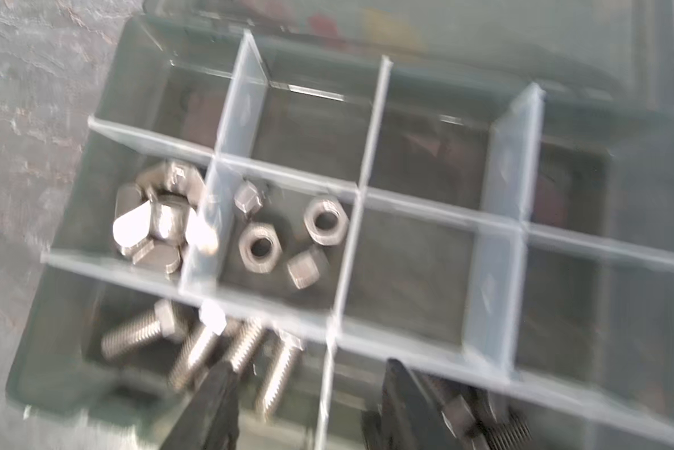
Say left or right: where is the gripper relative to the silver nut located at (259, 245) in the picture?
right
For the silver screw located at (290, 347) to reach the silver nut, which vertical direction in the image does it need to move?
up
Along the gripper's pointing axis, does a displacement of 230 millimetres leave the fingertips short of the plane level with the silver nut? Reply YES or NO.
NO
